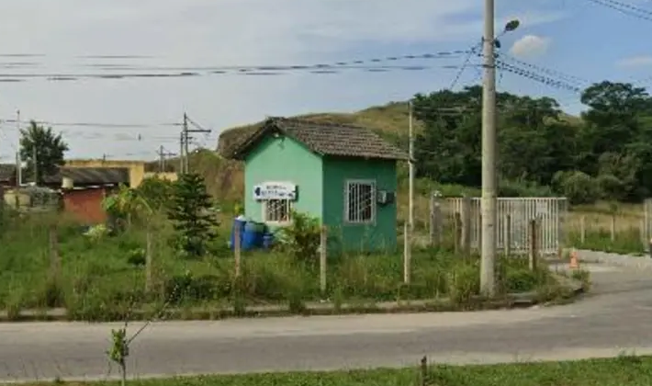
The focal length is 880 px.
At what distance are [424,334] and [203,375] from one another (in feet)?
15.6

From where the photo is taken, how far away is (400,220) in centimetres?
4279

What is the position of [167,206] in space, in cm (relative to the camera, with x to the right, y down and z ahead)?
(-449, 38, 2495)

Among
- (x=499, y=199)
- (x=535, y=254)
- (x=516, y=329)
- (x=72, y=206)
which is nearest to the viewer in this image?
(x=516, y=329)

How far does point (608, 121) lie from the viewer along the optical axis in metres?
78.6

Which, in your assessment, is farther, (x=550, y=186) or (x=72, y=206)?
(x=550, y=186)

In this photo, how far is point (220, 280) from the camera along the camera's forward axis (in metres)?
16.6

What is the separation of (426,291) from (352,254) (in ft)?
9.27

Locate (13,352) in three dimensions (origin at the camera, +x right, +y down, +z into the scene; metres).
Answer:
(-4.18, 2.13, 11.73)

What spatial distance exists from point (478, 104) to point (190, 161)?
82.0ft

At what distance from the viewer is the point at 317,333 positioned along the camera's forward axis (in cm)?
1365

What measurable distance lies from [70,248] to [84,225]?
34.9 feet

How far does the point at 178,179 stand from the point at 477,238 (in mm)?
9323

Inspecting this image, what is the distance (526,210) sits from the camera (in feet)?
94.5

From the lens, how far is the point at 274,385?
8.87 m

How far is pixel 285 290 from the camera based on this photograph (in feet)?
54.9

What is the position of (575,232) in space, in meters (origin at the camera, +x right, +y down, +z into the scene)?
(12.54, 1.97, 44.01)

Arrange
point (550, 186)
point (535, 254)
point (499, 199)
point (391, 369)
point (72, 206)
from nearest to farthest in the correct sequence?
point (391, 369), point (535, 254), point (499, 199), point (72, 206), point (550, 186)

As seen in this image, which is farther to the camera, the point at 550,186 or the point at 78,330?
the point at 550,186

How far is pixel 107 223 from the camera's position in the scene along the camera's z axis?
31757 mm

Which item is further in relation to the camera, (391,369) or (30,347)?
(30,347)

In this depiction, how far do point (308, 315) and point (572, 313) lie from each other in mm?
5056

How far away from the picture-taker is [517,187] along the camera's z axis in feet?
197
